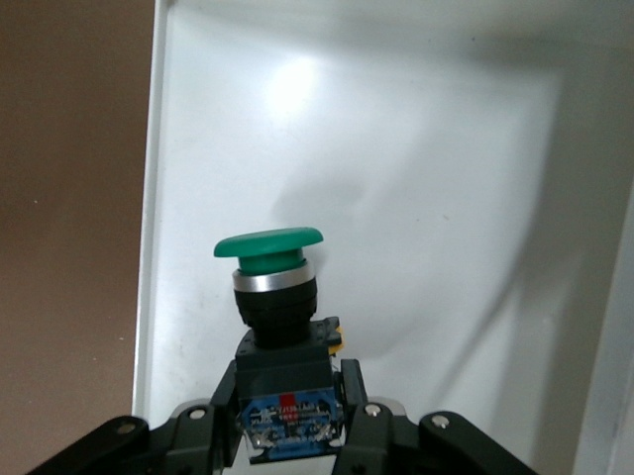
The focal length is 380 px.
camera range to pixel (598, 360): 182 mm
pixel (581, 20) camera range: 162 mm
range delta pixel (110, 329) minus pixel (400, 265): 91 mm
